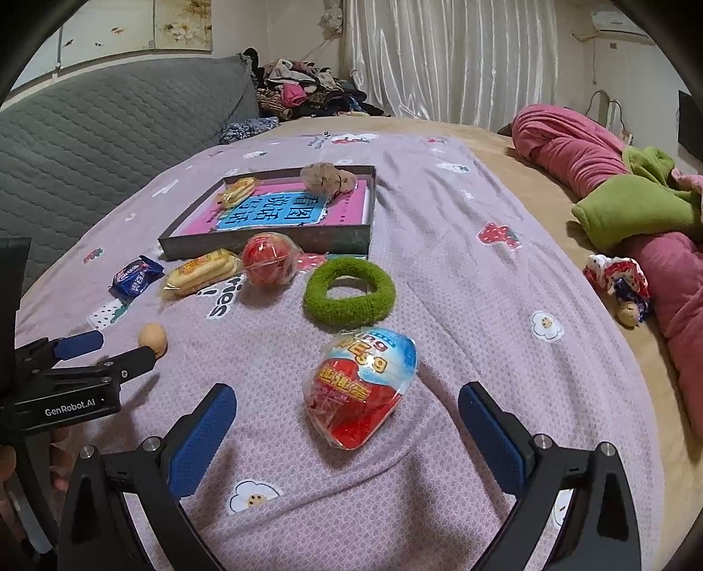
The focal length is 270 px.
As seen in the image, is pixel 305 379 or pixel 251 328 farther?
pixel 251 328

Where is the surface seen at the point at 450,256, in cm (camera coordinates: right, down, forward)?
(10.8, -5.4, 27.1)

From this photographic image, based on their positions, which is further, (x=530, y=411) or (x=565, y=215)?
(x=565, y=215)

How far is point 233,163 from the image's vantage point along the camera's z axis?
23.76 inches

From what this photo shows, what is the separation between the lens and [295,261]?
0.242m

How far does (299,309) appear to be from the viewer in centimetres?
22.6

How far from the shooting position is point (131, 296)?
257 mm

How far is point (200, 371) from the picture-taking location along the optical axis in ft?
0.599

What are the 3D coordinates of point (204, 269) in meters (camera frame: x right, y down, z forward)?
(-0.154, -0.040, 0.256)

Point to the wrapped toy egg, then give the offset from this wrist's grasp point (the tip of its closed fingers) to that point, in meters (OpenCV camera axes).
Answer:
[360, 389], offset (0.005, 0.004, -0.002)

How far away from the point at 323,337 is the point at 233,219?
0.291 metres

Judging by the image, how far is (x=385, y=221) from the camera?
13.35 inches

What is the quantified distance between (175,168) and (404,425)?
3.182 feet

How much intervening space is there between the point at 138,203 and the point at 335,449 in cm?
74.7

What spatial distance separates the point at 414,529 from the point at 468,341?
0.454ft

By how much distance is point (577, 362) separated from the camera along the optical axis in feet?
0.522

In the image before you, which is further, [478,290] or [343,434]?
[478,290]

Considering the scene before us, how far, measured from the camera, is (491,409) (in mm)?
85
